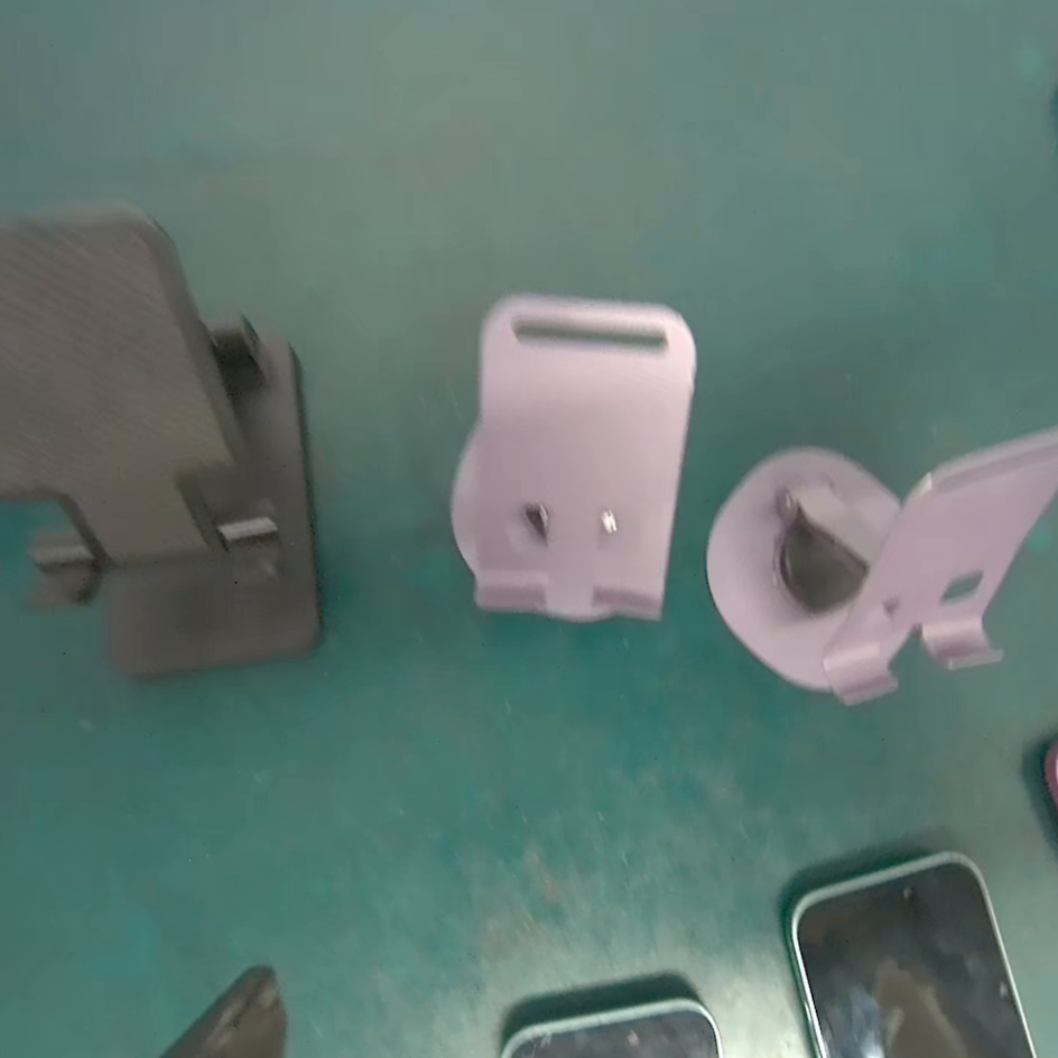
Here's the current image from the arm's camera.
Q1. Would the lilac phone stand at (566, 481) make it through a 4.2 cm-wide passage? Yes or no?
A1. no

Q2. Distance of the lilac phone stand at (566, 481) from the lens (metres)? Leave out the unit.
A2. 0.221

